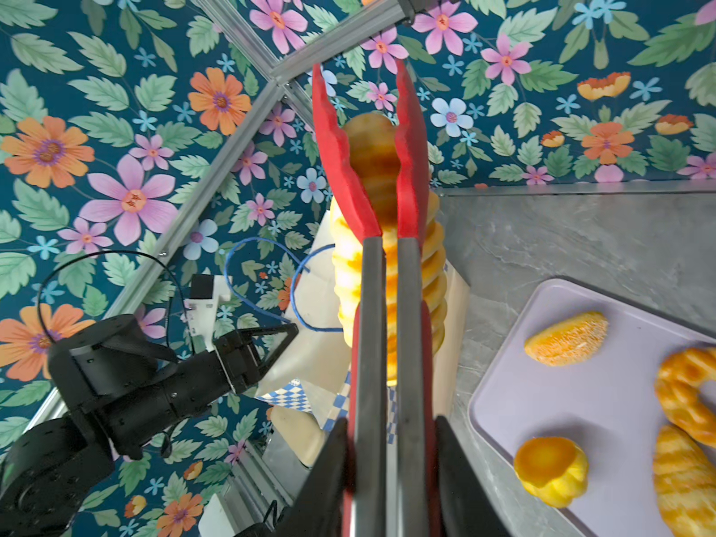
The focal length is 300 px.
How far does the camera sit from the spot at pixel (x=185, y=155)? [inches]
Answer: About 25 in.
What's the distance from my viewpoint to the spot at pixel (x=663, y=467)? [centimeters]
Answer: Depth: 30 cm.
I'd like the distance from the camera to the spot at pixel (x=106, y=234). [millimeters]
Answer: Approximately 581 mm.
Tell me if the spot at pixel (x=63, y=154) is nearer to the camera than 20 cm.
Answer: Nope.
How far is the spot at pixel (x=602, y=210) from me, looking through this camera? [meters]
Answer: I'd estimate 0.48 m.
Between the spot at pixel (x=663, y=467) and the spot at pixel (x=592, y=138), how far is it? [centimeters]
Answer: Straight line: 44 cm.
